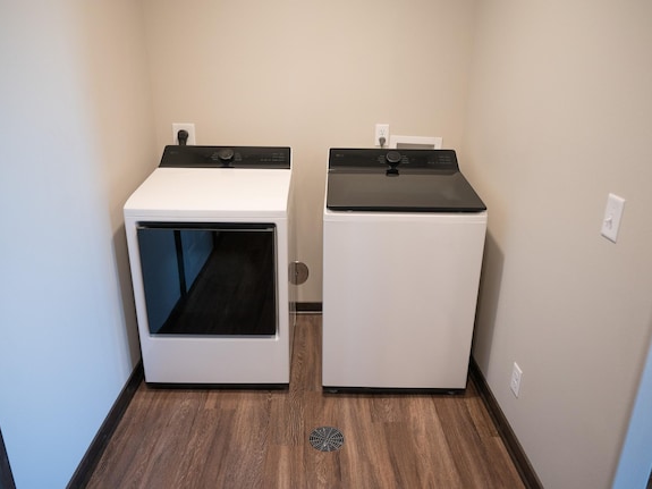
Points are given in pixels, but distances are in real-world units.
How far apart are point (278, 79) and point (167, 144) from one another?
623 millimetres

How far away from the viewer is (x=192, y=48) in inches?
91.9

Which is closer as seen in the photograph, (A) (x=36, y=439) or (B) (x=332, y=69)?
(A) (x=36, y=439)

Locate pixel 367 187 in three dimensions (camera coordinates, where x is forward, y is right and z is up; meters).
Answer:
(2.08, 0.17, 0.23)

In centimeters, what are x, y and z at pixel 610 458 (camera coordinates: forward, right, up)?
(129, 71, -54)

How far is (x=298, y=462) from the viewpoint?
6.13 ft

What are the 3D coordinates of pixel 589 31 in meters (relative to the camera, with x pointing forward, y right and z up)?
(1.37, 0.70, 0.57)

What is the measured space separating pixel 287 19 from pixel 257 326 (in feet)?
4.44

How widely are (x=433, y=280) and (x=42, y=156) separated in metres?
1.39

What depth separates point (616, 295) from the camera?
1.26m

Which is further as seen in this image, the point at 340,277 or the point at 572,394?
the point at 340,277

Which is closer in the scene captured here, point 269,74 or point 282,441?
point 282,441

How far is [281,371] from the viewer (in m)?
2.18

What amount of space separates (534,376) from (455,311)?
1.40 ft

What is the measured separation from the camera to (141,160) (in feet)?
7.48

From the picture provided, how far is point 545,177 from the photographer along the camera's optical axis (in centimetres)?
162

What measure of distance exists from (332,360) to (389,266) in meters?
0.49

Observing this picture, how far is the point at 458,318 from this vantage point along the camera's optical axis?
2065 mm

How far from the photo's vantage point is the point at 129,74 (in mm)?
2124

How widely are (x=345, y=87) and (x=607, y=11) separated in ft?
4.22

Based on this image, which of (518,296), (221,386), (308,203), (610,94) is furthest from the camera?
(308,203)

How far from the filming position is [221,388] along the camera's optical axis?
7.35 feet

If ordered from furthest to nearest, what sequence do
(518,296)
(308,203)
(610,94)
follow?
(308,203) > (518,296) > (610,94)
